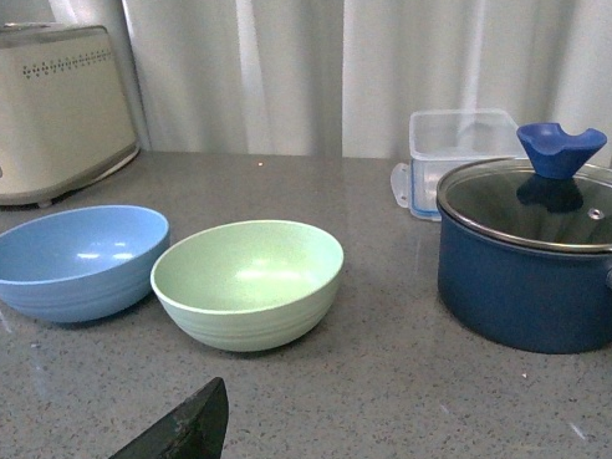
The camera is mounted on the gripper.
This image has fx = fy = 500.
Question: What's the grasp width for the green bowl? Answer in a sentence.
Answer: Measured across, the green bowl comes to 12 cm.

Question: Report the depth value at the green bowl. Answer in a sentence.
Answer: Looking through the camera, the green bowl is about 41 cm away.

